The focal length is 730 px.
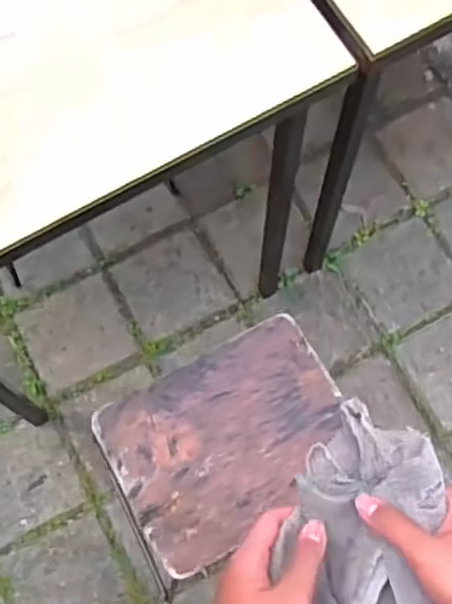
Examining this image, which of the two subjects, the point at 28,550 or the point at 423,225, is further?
the point at 423,225

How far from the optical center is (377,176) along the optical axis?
1.609m

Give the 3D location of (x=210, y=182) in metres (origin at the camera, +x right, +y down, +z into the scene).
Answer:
(-0.032, -0.254, 1.569)

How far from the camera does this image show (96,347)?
150.2cm

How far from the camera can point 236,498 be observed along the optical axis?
2.983 feet

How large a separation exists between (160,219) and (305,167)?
327 mm

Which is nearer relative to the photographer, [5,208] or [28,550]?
[5,208]

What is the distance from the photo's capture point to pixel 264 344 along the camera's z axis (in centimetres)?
96.3

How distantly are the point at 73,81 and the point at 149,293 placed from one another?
776 mm

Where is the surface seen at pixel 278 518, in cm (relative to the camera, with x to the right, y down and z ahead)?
(3.8, 15.8, 52.4)

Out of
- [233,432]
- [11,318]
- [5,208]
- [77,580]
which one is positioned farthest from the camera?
[11,318]

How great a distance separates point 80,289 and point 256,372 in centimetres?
68.2

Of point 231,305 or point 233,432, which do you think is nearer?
point 233,432

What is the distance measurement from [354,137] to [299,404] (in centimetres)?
38.1

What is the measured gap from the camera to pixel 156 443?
3.029ft

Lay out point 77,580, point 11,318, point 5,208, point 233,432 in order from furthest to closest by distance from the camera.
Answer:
1. point 11,318
2. point 77,580
3. point 233,432
4. point 5,208

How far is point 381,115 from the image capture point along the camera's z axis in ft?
5.241

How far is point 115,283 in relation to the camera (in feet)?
5.043

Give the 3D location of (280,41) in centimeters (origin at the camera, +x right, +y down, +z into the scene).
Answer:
(6.0, -28.4, 81.5)

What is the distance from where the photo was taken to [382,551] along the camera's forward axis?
1.637 ft

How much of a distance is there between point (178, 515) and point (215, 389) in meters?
0.168

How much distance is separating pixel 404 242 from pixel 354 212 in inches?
4.78

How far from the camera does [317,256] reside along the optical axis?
4.884 ft
